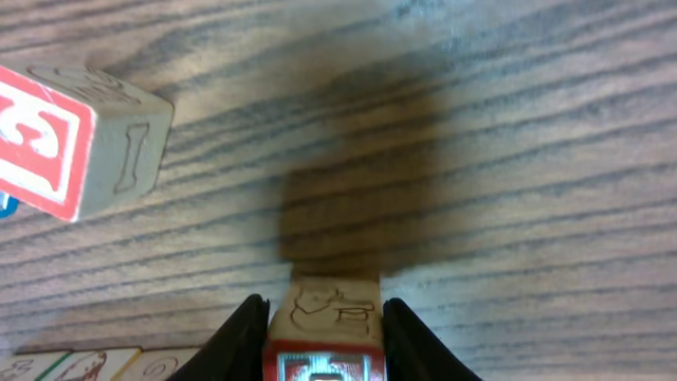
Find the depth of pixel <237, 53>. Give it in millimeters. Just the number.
96

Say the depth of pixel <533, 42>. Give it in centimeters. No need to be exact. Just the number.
9

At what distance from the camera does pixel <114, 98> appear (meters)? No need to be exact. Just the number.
0.08

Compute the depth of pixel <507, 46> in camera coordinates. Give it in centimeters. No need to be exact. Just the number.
9

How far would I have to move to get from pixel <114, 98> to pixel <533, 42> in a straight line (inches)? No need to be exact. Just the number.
4

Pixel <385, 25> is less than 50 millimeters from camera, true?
No

